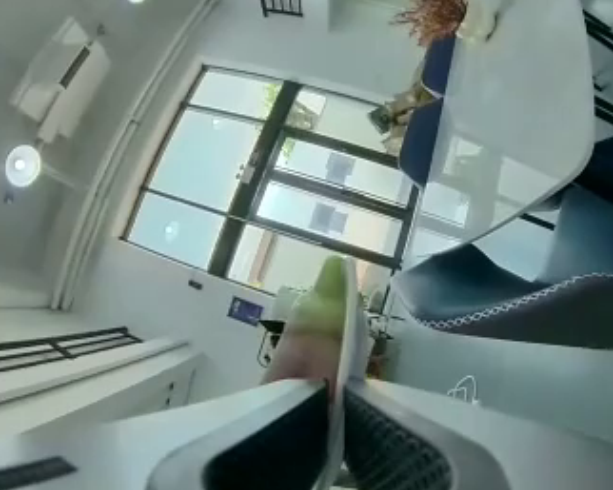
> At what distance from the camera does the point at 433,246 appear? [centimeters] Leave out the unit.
63.2
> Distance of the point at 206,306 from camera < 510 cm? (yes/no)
Yes.
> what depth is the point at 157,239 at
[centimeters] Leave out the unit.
449.0
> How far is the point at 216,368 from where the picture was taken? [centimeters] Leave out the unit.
384.4
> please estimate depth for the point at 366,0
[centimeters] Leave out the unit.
455.3
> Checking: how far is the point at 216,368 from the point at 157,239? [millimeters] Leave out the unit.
2256
